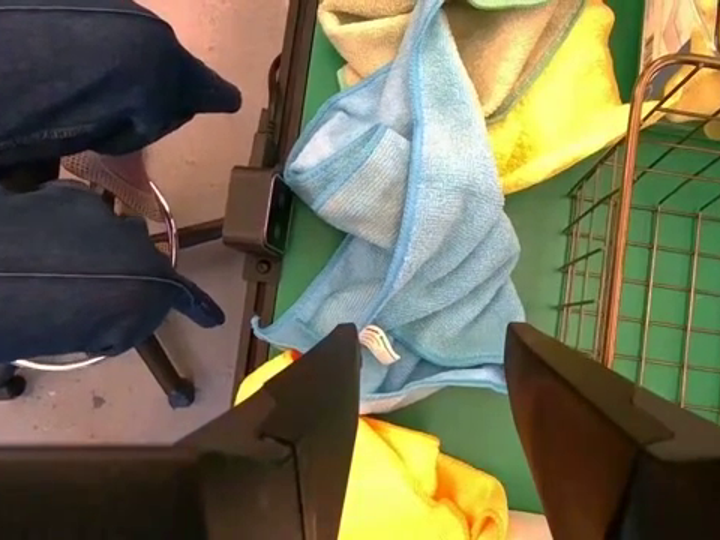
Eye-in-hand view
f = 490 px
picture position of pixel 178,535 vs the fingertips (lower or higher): lower
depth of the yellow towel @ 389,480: 26 cm
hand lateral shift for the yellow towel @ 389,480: 1 cm left
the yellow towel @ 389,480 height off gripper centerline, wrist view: 14 cm down
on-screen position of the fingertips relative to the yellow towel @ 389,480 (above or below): above
